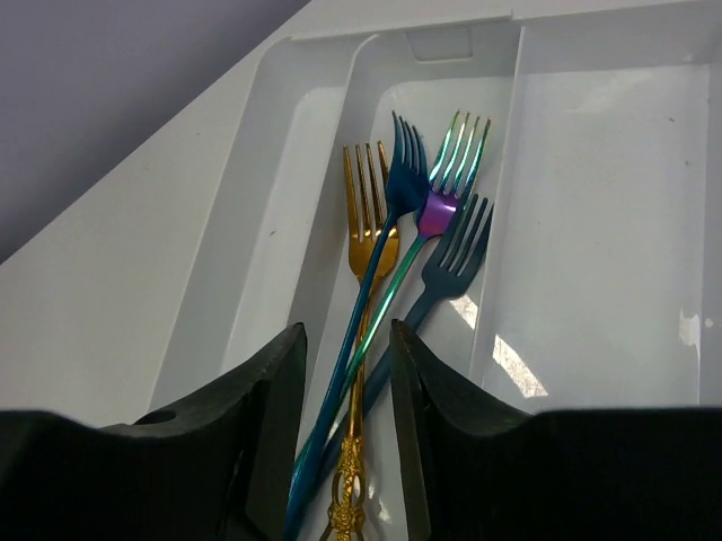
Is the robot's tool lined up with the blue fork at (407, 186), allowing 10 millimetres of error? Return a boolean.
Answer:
False
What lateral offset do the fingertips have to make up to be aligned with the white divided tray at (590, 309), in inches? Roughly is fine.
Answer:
Right by 4 inches
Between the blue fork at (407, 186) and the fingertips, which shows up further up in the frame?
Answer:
The blue fork at (407, 186)
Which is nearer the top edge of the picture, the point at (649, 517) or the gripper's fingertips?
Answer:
The gripper's fingertips
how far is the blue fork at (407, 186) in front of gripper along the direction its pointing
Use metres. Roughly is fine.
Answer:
0.09 metres
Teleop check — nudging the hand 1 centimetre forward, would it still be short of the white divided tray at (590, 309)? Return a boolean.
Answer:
True
